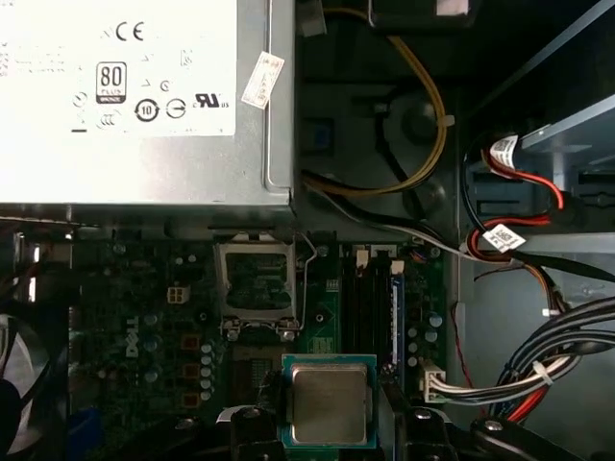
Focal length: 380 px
The estimated depth of the cpu at pixel 328,400 from the camera is 0.15m.
The estimated depth of the surface at 181,199 from the camera is 0.11m.
The estimated depth of the socket at pixel 257,279 from the camera is 0.25m.
